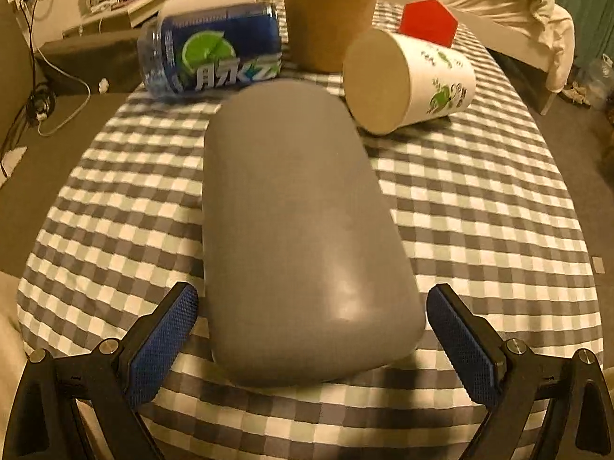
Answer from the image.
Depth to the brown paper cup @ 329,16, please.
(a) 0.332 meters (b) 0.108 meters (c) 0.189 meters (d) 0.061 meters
(c) 0.189 meters
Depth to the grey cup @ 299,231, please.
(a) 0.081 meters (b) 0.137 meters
(a) 0.081 meters
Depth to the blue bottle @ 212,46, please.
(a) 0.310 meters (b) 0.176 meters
(b) 0.176 meters
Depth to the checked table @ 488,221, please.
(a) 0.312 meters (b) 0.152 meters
(b) 0.152 meters
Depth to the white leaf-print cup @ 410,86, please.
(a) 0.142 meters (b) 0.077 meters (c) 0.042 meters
(a) 0.142 meters
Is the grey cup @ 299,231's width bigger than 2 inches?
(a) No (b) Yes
(b) Yes
